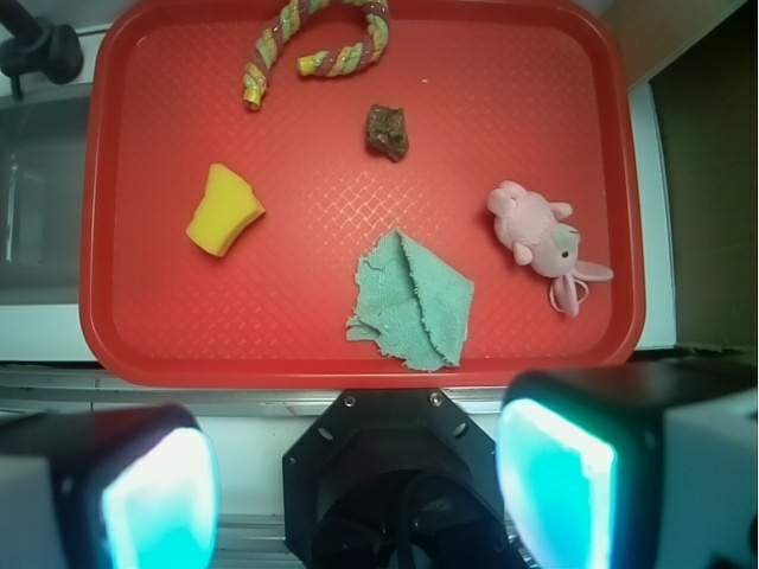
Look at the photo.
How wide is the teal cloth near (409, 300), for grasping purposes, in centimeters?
9.2
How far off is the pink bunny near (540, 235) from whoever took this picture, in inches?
11.0
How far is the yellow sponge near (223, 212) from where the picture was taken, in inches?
10.6
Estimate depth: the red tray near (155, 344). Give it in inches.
11.7
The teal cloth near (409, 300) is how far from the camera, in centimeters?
28.6
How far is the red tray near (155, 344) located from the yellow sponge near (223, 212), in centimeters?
11.7
